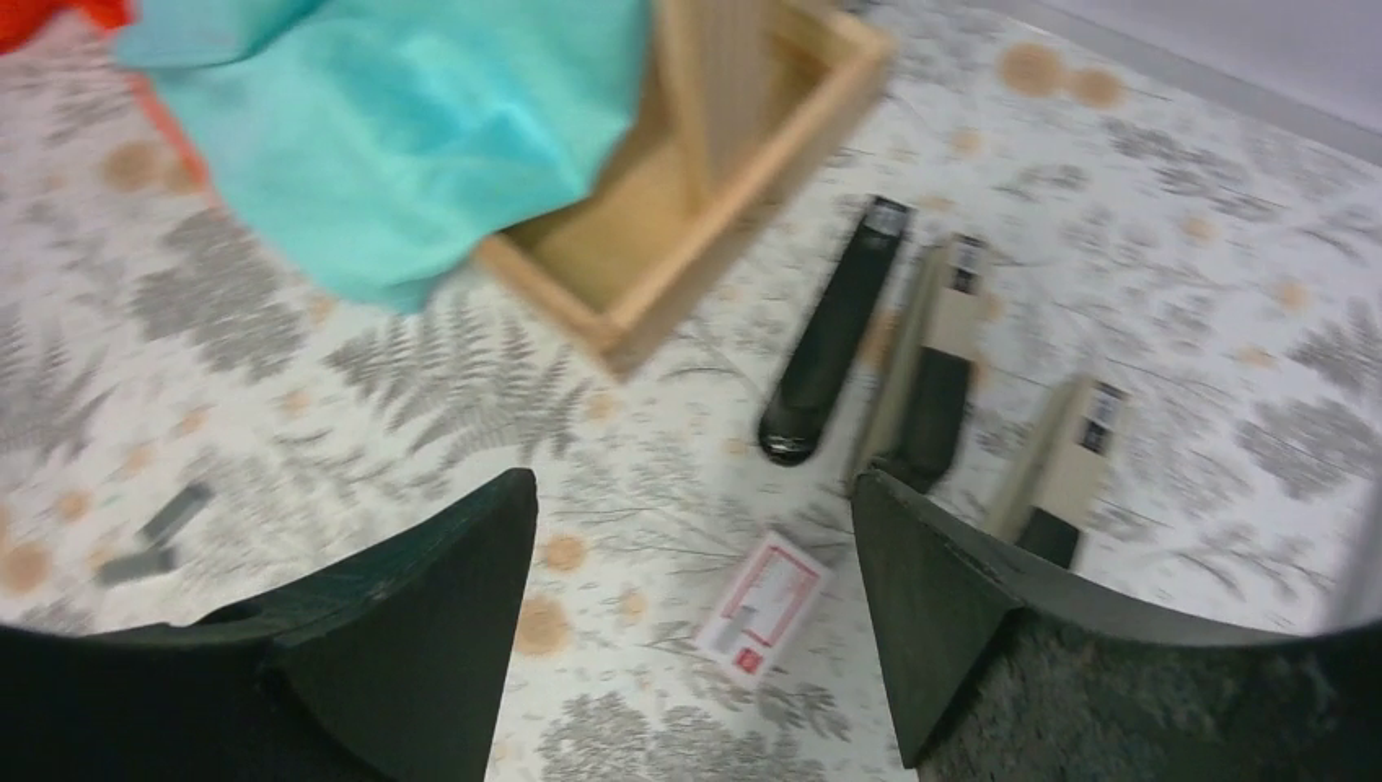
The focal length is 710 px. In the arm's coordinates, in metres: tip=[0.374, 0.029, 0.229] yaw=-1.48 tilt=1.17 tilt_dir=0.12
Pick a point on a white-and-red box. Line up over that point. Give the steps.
White-and-red box: pixel (765, 603)
Where the gripper would land: (728, 560)
Gap right in the image: about 0.017 m
Gap up in the image: about -0.022 m
Image right, in the arm's axes = (cos(yaw), sin(yaw)) = (cos(-1.48), sin(-1.48)) = (0.091, -0.996)
Image up, in the arm's axes = (-sin(yaw), cos(yaw)) = (0.996, 0.091)
Move = gap right * image right + gap up * image up = 0.017 * (0.091, -0.996) + (-0.022) * (0.996, 0.091) = (-0.020, -0.019) m
Target = tip + move = (0.374, 0.029) + (-0.020, -0.019) = (0.354, 0.010) m
Distance to move = sqrt((-0.020)^2 + (-0.019)^2) = 0.028 m
Lined up before the move (within 0.02 m)? 0.028 >= 0.02, so no
